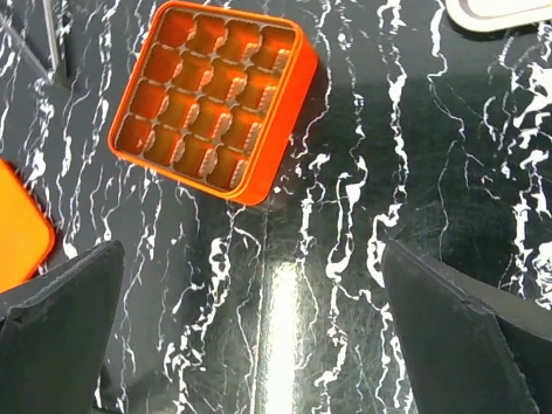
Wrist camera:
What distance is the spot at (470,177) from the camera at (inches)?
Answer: 16.2 in.
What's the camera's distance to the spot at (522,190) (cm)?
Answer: 39.6 cm.
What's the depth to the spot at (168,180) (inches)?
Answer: 20.9 in.
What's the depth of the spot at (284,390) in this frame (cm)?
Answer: 44.9 cm.
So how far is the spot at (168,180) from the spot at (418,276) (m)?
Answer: 0.445 m.
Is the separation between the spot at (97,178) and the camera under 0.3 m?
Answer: No.
